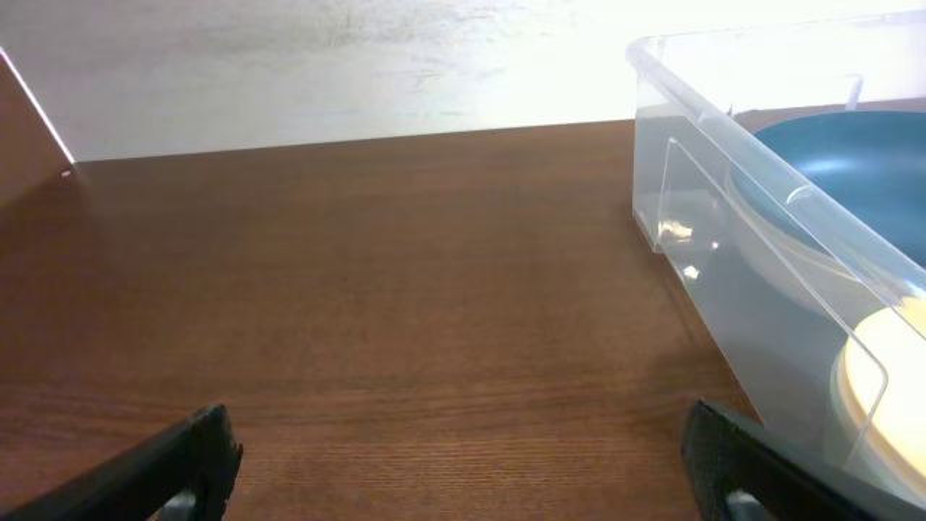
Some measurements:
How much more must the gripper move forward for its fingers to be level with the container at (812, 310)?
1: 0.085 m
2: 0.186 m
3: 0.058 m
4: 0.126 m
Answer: 1
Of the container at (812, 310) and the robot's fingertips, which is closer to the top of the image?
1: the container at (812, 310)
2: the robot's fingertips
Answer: 1
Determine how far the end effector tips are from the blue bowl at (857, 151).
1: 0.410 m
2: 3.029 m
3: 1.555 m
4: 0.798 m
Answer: 1
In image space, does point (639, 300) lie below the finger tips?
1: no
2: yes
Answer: 1
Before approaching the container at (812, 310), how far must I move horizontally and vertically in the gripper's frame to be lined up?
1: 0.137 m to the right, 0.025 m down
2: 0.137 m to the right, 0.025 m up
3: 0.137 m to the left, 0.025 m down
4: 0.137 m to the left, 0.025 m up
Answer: 1
